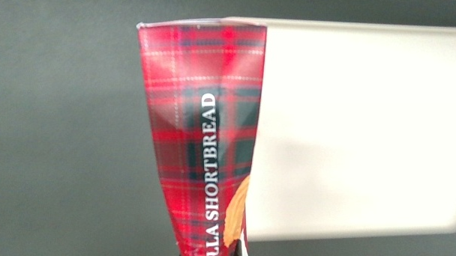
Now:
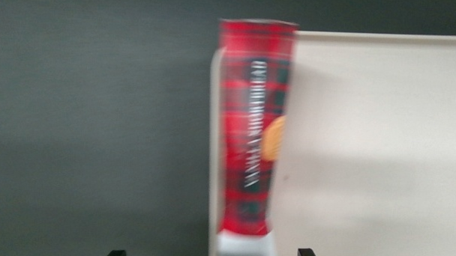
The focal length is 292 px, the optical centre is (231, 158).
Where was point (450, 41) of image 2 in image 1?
[377, 27]
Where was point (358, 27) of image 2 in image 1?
[311, 15]
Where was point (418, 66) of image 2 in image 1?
[355, 46]
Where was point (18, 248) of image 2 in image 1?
[46, 194]
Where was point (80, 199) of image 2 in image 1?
[97, 153]
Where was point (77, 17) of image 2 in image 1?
[90, 3]
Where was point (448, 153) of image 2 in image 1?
[377, 111]
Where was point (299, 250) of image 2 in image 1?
on the gripper
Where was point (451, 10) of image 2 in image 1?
[378, 4]
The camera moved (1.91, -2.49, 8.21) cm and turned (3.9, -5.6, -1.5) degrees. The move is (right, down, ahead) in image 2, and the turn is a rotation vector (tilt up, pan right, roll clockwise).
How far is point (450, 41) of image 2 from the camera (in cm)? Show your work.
Same point in image 1: (377, 27)
Lens distortion: small
Without the rotation = (377, 27) rotated by (-3.9, 5.6, 1.5) degrees = (413, 48)
Disparity in x = 413 - 450 = -37 px
Pixels from centre = 413 - 231 = 182 px
Depth = (focal length · move right - pixels from centre · move ahead) / disparity = (292 · 1.91 - 182 · 8.21) / (-37) = (557.72 - 1494.22) / (-37) = -936.5 / (-37) = 25.3 cm
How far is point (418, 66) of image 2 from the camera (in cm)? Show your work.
Same point in image 1: (355, 46)
Lens distortion: small
Without the rotation = (355, 46) rotated by (-3.9, 5.6, 1.5) degrees = (390, 67)
Disparity in x = 390 - 418 = -28 px
Pixels from centre = 390 - 231 = 159 px
Depth = (focal length · move right - pixels from centre · move ahead) / disparity = (292 · 1.91 - 159 · 8.21) / (-28) = (557.72 - 1305.39) / (-28) = -747.67 / (-28) = 26.7 cm
